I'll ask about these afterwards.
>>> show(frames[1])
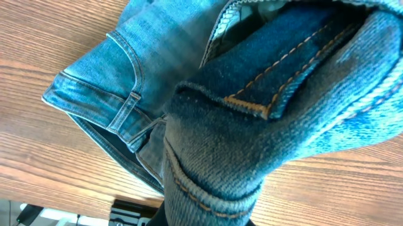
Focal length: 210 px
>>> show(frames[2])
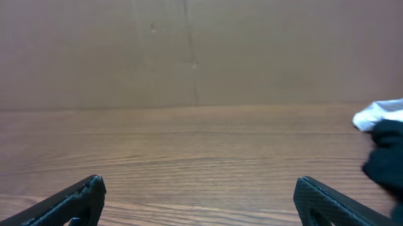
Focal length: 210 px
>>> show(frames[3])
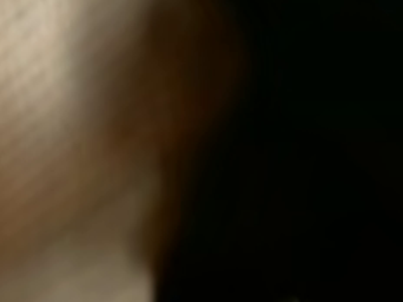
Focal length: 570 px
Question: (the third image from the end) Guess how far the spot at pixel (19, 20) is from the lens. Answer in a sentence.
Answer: By my estimate, the spot at pixel (19, 20) is 10 inches from the camera.

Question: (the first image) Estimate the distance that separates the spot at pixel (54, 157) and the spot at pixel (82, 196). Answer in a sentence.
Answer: The Euclidean distance from the spot at pixel (54, 157) to the spot at pixel (82, 196) measures 3 inches.

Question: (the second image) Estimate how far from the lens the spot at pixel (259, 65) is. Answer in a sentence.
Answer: The distance from the camera to the spot at pixel (259, 65) is 22 inches.

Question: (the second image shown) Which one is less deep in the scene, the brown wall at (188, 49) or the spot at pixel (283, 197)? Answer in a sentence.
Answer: Between the brown wall at (188, 49) and the spot at pixel (283, 197), the one that comes first in depth is the spot at pixel (283, 197).

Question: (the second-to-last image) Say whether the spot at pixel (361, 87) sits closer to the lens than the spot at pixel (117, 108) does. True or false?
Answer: True.

